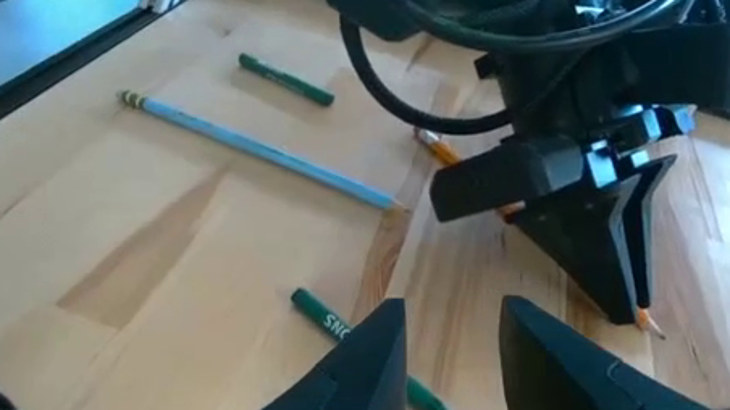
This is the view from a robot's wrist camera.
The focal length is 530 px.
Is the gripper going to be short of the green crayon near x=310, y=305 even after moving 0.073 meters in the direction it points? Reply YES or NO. YES
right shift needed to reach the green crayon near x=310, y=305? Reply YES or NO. NO
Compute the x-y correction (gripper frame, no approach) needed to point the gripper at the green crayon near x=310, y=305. 0.048 meters left; 0.055 meters down
